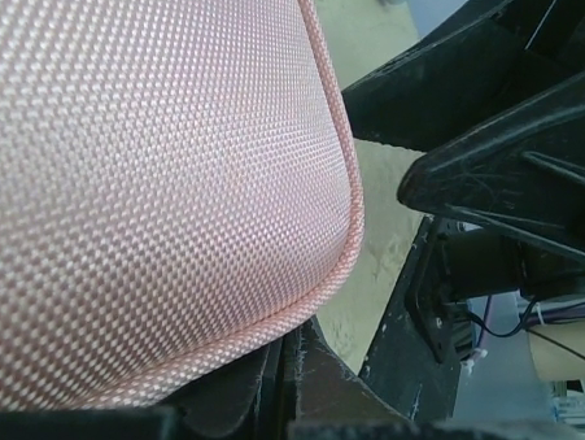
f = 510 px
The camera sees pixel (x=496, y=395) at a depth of 53.6 cm.
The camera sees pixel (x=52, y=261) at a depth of 6.7 cm.
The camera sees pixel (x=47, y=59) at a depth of 7.0 cm.
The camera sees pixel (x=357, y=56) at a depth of 43.7 cm.
